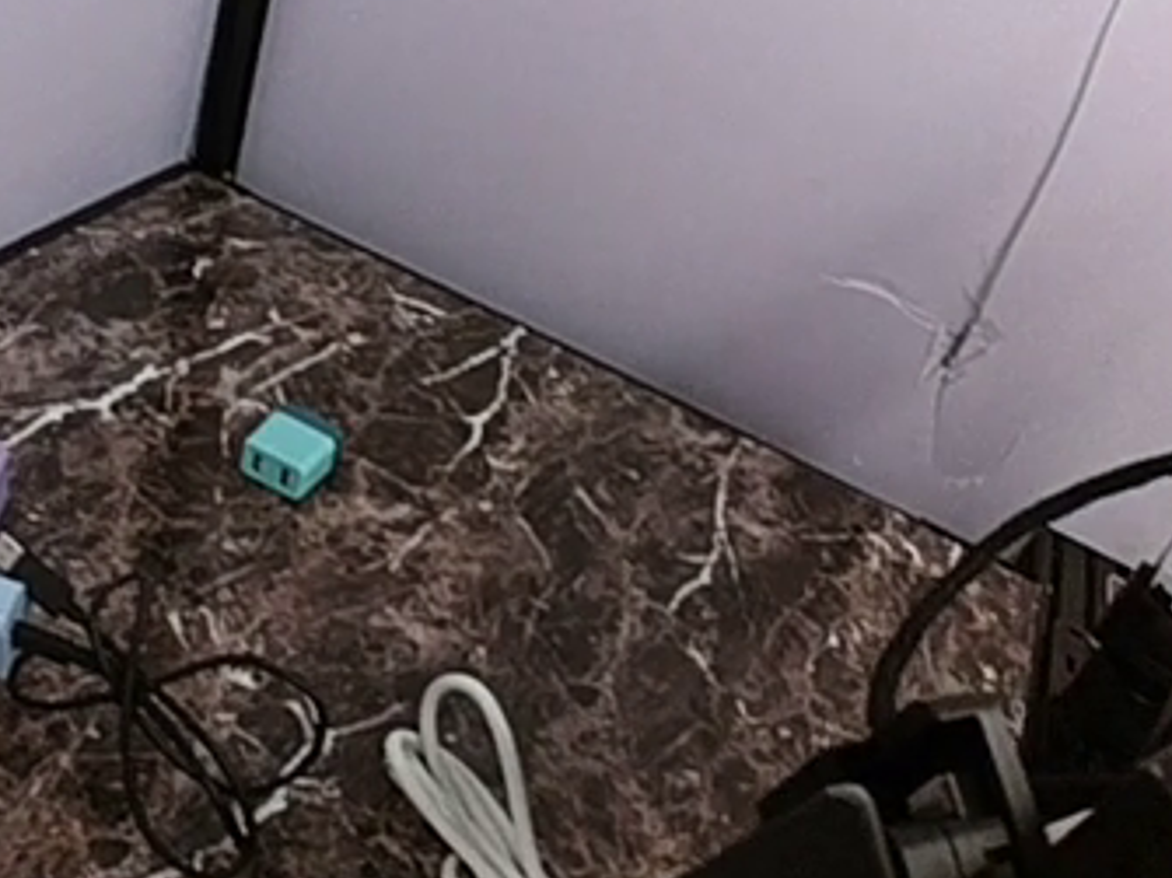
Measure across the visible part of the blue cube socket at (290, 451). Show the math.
True size ≈ 4.8 cm
Edge pixels: (251, 432), (330, 471)
Size in pixels = sqrt((330 - 251)^2 + (471 - 432)^2) = 88 px
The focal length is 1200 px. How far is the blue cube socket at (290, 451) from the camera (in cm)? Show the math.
Depth = focal length * true size / size in pixels = 1200 * 4.8 / 88 = 65.5 cm
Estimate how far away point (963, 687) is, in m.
0.655
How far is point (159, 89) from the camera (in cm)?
89.9
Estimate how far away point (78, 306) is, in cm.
74.2
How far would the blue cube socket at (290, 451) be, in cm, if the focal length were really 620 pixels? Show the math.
Depth = focal length * true size / size in pixels = 620 * 4.8 / 88 = 33.8 cm
